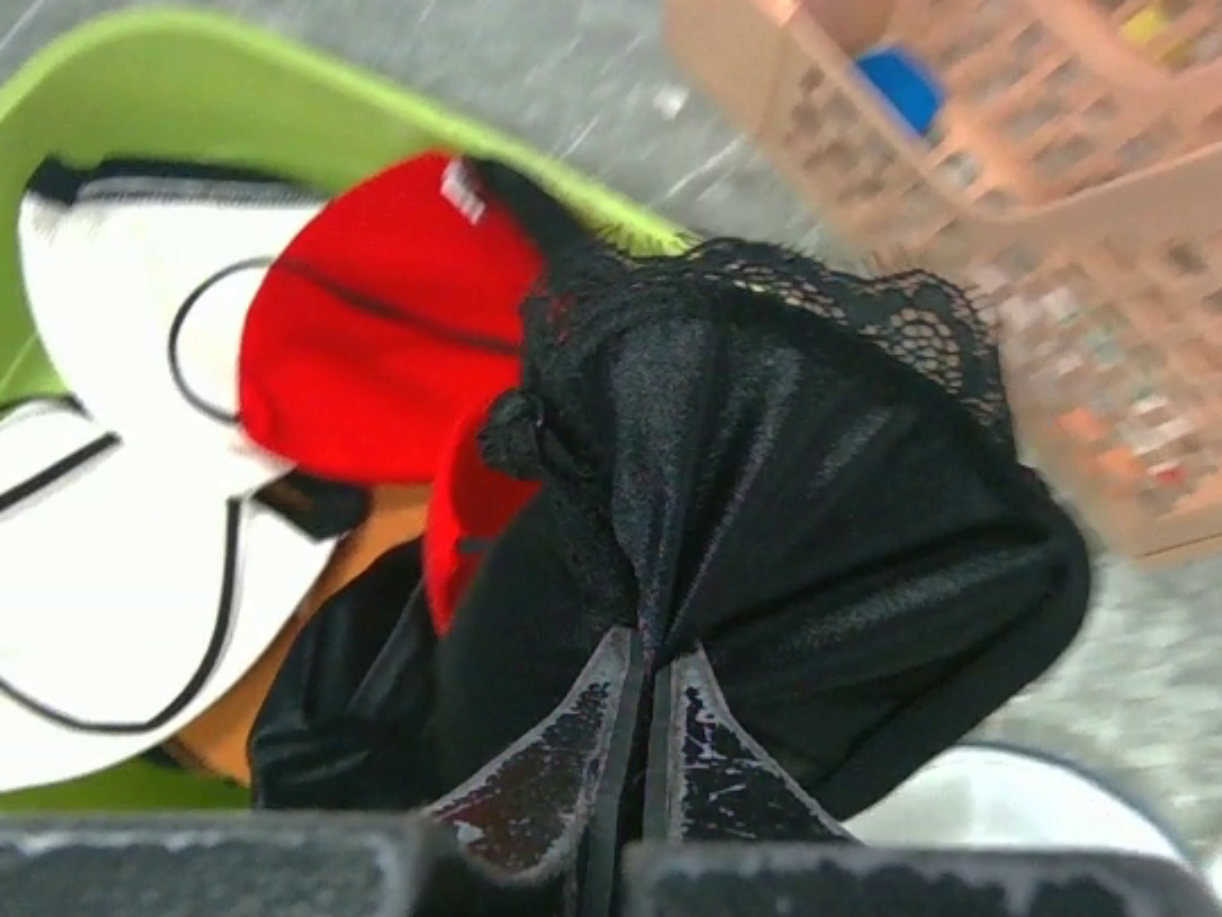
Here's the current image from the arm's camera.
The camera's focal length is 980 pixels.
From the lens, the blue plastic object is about 0.426 m away.
